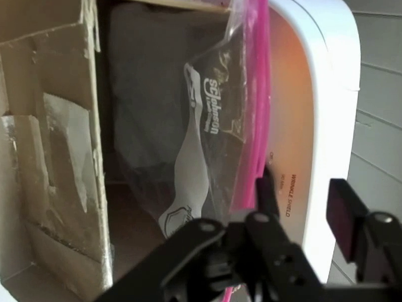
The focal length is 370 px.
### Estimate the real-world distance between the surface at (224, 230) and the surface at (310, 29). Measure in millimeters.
264 mm

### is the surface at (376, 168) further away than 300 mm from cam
Yes

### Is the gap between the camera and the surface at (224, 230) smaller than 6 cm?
No

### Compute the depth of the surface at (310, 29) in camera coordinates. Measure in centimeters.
32.7 cm

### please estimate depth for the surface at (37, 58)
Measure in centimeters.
24.1 cm

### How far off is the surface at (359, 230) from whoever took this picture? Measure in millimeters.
127 mm

